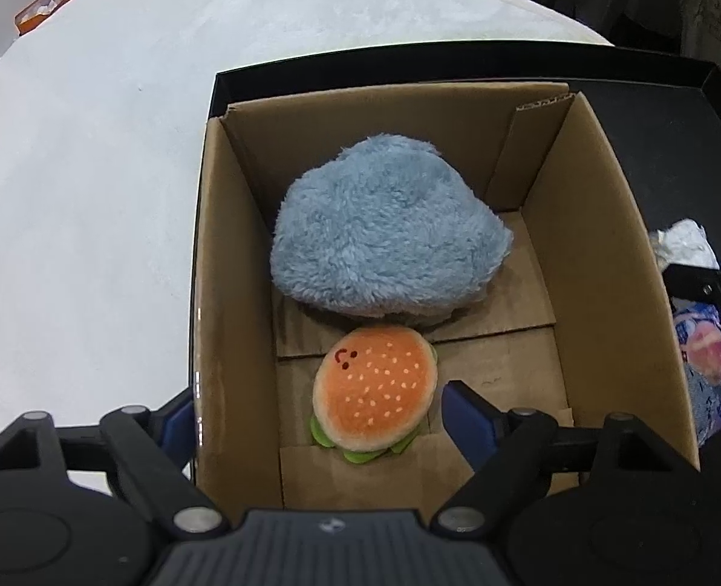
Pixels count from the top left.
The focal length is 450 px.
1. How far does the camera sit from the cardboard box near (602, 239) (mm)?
160
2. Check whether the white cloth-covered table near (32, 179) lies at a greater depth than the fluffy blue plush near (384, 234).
Yes
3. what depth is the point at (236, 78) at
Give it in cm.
27.3
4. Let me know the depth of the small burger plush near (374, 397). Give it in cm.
18.0
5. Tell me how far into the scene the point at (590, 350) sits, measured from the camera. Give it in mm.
177
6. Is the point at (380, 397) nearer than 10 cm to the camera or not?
No
